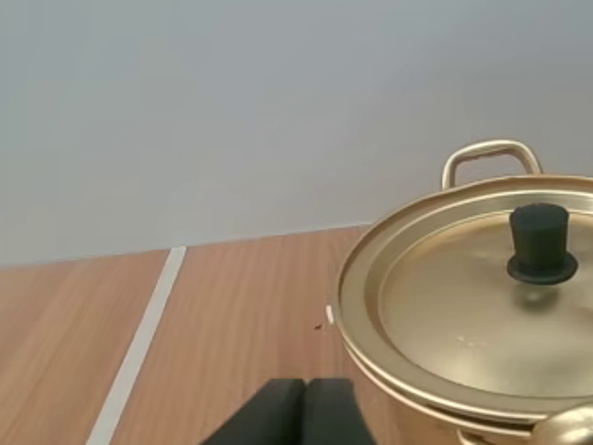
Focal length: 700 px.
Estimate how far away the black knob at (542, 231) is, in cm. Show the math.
Real span ≈ 3.2 cm
Edges: (542, 203), (542, 284)
Span in pixels = 284 - 203 = 81 px
Depth = focal length · real span / span in pixels = 700 · 3.2 / 81 = 27.7 cm
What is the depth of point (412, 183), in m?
0.486
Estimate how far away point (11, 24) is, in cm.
42.0
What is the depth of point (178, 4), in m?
0.417
